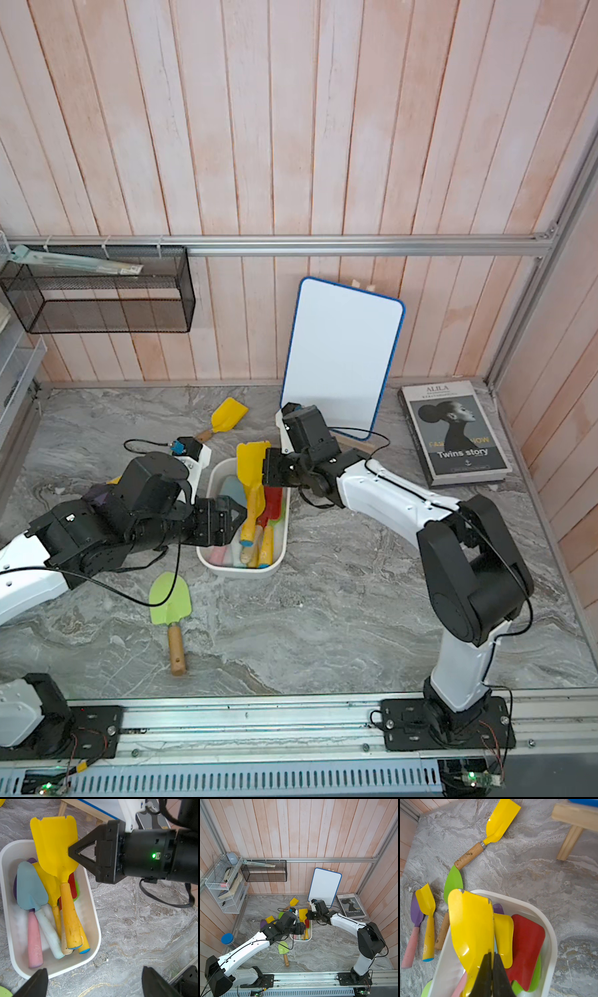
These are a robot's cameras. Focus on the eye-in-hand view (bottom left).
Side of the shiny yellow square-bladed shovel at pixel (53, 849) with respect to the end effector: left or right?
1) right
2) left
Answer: 2)
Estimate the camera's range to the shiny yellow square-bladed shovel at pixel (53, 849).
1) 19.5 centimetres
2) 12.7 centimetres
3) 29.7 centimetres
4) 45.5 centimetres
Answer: 1)
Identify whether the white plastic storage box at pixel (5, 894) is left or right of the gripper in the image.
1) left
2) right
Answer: 1)
